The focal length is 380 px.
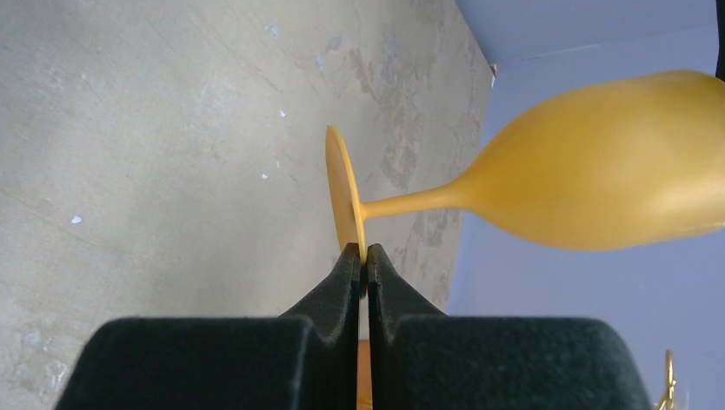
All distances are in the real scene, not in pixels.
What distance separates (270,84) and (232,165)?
97 mm

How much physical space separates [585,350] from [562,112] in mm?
148

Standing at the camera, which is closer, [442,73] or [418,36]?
[418,36]

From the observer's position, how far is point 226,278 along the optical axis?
36.2cm

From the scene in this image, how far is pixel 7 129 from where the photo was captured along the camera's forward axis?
0.243 metres

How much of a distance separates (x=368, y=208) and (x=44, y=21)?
26.8 cm

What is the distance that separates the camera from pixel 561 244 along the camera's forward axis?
6.31 inches

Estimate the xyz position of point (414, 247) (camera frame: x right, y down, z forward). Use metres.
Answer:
(0.085, 0.071, 0.620)

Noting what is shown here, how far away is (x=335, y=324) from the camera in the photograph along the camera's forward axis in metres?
0.072

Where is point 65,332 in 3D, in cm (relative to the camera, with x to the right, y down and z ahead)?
(-21.2, 9.1, 26.7)

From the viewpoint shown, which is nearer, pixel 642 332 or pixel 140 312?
pixel 140 312

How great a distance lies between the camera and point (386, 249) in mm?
559

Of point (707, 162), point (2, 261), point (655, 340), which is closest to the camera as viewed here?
point (707, 162)

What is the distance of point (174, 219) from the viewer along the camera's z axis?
0.323m

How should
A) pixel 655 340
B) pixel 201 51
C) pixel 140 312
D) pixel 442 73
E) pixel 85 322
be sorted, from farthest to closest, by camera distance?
pixel 442 73, pixel 655 340, pixel 201 51, pixel 140 312, pixel 85 322

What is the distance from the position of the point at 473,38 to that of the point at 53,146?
0.737 meters

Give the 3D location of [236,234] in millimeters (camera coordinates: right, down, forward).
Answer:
(-123, 29, 369)

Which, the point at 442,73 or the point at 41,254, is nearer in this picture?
the point at 41,254

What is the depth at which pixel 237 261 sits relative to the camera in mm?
370

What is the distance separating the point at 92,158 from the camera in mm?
277

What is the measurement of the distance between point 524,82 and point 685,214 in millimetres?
771

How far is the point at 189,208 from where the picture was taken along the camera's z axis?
0.334m

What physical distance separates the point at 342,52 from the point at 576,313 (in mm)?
546
